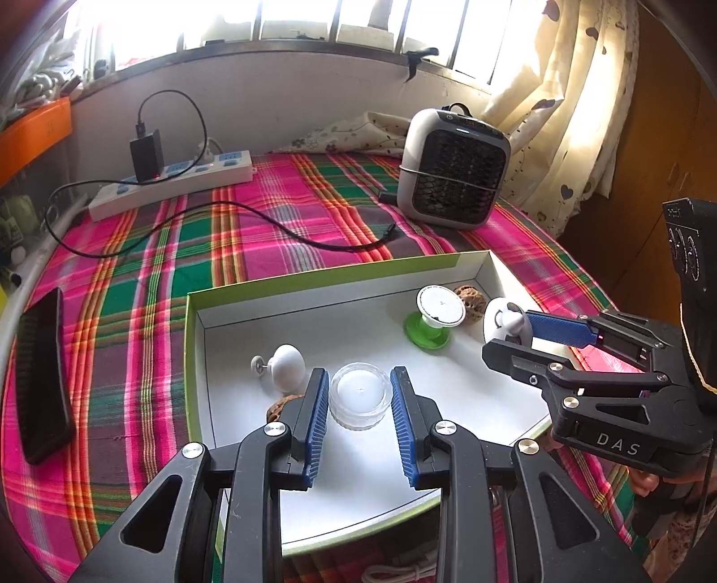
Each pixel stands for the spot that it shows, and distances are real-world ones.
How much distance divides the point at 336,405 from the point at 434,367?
0.09m

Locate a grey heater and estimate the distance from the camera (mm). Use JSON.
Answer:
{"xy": [453, 173], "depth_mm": 253}

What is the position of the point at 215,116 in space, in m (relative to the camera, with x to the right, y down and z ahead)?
(-0.248, -0.328, 0.351)

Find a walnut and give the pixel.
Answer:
(278, 406)

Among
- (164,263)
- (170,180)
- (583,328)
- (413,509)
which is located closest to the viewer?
(413,509)

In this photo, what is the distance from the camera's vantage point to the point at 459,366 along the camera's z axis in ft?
0.59

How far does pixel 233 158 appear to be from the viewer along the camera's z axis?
1.052 feet

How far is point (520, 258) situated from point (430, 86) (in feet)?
1.43

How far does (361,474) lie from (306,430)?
0.231 ft

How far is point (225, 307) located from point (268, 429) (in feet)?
0.36

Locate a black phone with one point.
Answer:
(41, 372)

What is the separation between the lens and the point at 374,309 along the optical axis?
0.665ft

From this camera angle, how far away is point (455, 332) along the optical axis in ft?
0.66

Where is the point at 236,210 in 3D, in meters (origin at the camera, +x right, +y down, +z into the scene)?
(-0.134, -0.105, 0.272)

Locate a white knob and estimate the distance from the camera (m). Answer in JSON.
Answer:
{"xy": [287, 361], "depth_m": 0.140}

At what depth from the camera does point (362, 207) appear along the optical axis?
0.31 m

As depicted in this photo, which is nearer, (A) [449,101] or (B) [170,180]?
(B) [170,180]

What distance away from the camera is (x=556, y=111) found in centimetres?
43.9

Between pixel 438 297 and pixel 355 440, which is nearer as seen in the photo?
pixel 355 440

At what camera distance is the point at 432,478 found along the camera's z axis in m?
0.06

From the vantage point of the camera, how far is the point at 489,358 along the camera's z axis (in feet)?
0.47
